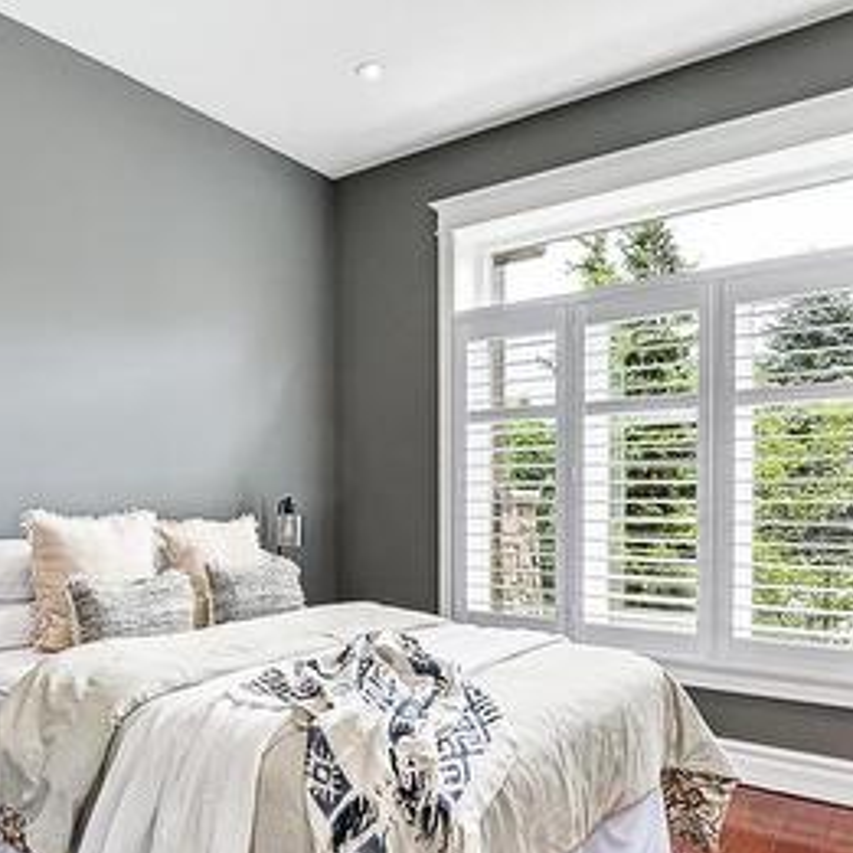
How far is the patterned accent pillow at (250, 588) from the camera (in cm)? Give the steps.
Edges: (208, 596), (300, 577)
Real size: about 34.8 cm
Size in the image = sqrt((300 - 208)^2 + (596 - 577)^2) = 94 px
Focal length: about 810 px
Depth = focal length * real size / size in the image = 810 * 34.8 / 94 = 299.9 cm
